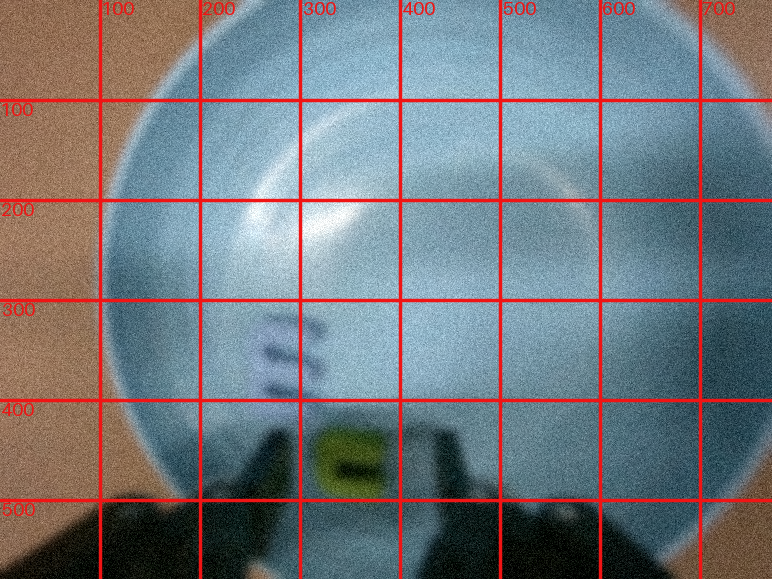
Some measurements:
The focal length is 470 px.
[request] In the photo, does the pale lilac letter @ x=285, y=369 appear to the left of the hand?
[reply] Yes
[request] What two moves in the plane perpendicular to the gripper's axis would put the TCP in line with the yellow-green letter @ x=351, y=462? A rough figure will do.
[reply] 3 millimeters to the left, 2 millimeters up
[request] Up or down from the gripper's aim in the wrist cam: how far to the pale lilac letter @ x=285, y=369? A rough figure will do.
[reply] 37 millimeters up
